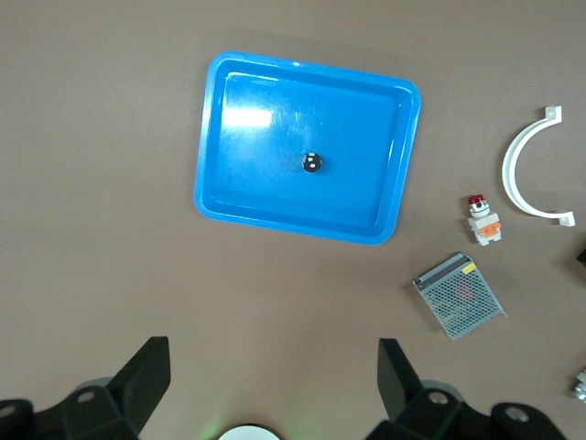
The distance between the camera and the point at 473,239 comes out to 61.4 cm.
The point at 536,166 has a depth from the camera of 58.9 cm.
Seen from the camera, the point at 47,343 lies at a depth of 66.9 cm.
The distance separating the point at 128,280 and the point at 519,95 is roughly 73.7 cm.
